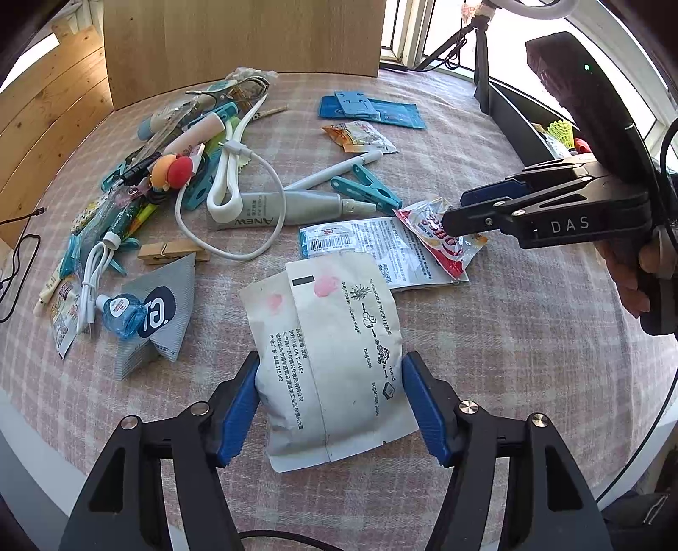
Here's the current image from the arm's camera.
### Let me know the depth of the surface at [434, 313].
15.4 centimetres

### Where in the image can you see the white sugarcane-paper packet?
[326, 331]

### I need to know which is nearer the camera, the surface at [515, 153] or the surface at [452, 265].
the surface at [452, 265]

